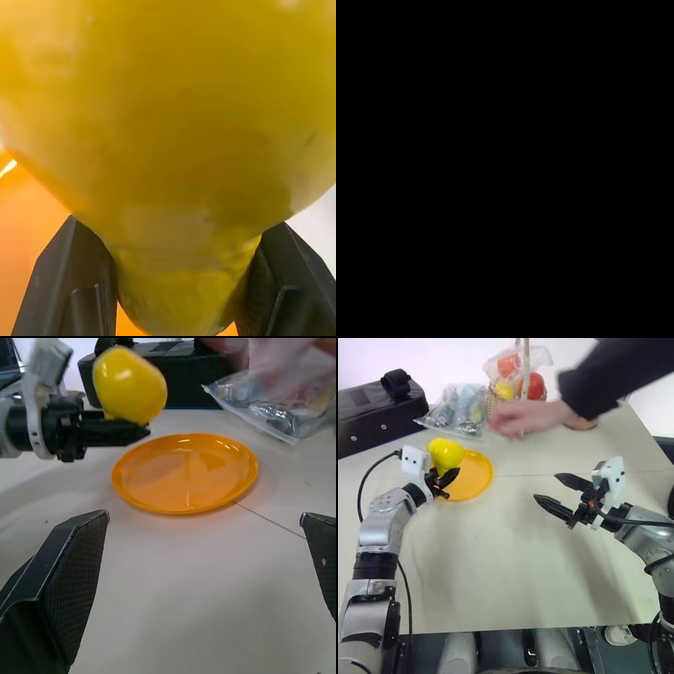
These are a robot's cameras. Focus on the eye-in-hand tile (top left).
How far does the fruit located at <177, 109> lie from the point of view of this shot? 6.1 cm.
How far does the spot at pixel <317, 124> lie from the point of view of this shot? 6.6 cm.
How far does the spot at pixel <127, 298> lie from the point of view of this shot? 7.1 cm.
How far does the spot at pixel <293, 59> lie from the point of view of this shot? 6.0 cm.
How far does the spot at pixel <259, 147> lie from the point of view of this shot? 6.5 cm.
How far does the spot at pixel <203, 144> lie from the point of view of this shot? 6.4 cm.
